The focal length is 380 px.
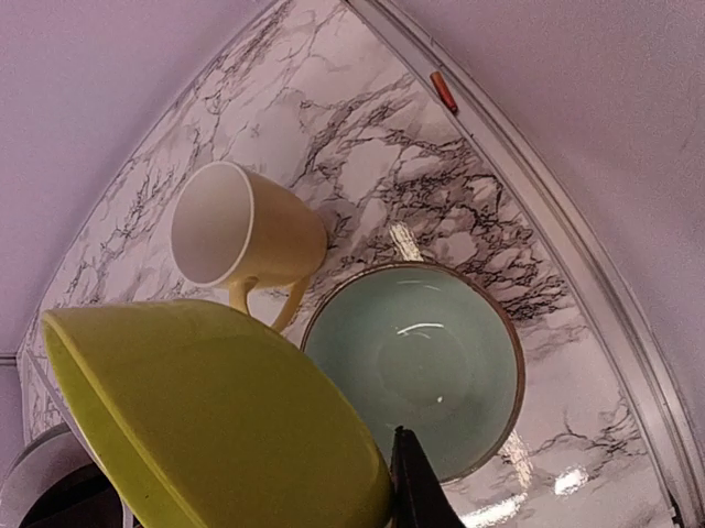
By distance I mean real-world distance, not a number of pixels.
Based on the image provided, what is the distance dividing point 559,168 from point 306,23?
0.286 metres

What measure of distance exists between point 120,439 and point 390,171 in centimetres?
24.8

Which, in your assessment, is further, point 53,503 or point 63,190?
point 63,190

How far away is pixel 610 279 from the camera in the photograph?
23.5 cm

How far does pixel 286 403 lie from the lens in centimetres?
6.7

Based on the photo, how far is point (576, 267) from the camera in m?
0.251

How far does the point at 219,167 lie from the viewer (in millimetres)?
232

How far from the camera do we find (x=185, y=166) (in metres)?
0.404

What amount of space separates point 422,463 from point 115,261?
51.6 cm

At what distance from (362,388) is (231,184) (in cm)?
15.8

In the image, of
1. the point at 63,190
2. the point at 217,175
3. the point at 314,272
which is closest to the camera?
the point at 217,175

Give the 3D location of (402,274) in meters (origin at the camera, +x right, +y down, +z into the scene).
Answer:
(0.030, 0.006, 0.193)

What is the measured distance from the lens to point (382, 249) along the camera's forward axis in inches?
11.03

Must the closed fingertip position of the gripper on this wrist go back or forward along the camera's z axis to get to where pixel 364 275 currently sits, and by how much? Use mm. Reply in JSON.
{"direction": "forward", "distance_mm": 102}

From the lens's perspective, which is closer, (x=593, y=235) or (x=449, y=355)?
(x=449, y=355)

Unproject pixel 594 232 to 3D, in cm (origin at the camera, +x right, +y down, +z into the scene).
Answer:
(18.9, -2.2, 24.2)

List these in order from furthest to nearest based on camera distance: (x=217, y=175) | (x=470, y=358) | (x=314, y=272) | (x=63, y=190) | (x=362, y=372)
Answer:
(x=63, y=190) > (x=314, y=272) > (x=217, y=175) > (x=362, y=372) > (x=470, y=358)

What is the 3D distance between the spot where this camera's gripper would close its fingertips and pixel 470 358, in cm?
11.9

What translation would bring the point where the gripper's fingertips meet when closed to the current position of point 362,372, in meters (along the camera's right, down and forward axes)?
(0.010, 0.012, 0.119)

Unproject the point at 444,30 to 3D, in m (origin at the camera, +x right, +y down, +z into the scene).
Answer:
(0.082, -0.188, 0.261)

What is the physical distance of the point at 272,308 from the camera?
322 mm

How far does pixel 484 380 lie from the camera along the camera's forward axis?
182mm

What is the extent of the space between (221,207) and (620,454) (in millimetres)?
330

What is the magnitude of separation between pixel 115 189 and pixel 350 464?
1.836 feet

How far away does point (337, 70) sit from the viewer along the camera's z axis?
31.8 centimetres

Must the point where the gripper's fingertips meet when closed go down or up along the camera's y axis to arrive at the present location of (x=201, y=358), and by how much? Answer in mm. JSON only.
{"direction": "up", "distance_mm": 35}

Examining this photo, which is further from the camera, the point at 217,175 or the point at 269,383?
the point at 217,175
